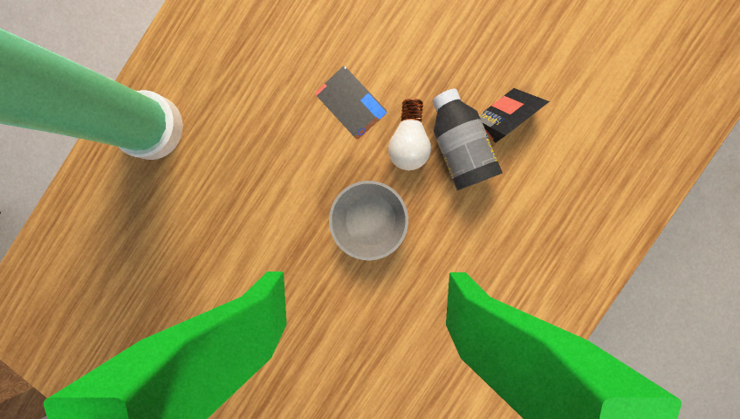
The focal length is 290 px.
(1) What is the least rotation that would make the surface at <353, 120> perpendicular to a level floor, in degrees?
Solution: 90
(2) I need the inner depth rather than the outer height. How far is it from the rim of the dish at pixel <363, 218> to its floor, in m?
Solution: 0.033
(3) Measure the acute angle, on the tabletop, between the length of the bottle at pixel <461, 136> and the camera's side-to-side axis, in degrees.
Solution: 69
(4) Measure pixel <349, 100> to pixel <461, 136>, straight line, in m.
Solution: 0.155
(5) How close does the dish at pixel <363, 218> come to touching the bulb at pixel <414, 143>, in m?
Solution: 0.028
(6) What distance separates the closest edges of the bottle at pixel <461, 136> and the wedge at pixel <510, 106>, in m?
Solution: 0.013
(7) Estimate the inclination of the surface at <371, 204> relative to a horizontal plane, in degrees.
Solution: 0
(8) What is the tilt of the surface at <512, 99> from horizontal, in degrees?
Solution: 40
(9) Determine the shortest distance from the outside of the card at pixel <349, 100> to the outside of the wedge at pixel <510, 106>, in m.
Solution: 0.112
